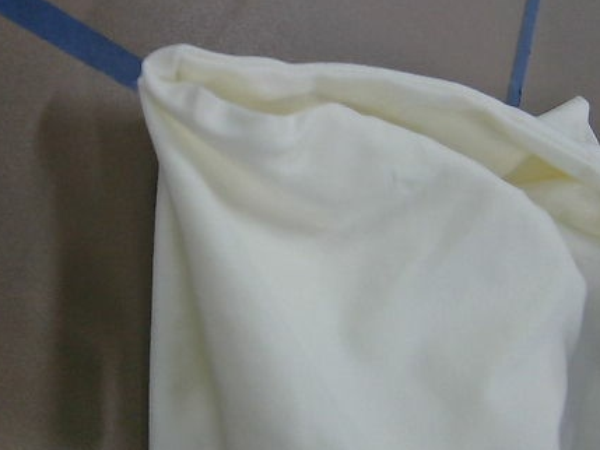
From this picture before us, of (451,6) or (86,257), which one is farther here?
(451,6)

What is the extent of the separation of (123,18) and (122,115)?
29 millimetres

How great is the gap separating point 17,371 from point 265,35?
0.425 feet

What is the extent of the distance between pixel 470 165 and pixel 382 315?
0.07m

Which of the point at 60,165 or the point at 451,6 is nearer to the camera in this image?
the point at 60,165

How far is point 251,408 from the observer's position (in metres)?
0.18

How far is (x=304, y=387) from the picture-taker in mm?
182

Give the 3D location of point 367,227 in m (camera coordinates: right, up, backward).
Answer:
(0.022, -0.001, -0.222)

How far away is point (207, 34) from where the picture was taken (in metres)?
0.20

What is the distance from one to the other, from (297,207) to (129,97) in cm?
6.2

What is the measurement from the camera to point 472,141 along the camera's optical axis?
262 millimetres

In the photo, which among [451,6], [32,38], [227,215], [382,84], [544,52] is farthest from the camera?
[544,52]

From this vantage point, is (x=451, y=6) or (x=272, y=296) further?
(x=451, y=6)

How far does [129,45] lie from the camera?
0.18 metres

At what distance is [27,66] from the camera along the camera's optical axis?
166mm

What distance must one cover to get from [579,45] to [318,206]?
21.8 centimetres

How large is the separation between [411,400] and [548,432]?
0.07 metres

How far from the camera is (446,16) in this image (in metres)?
0.28

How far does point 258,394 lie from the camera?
0.579 ft

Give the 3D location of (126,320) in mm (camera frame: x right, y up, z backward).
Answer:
(-49, -27, -183)

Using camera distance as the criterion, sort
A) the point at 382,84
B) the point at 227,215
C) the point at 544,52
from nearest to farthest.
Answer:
the point at 227,215, the point at 382,84, the point at 544,52

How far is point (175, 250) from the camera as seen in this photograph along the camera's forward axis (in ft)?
0.61

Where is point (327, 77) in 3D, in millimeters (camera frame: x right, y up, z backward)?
(9, 49, -213)
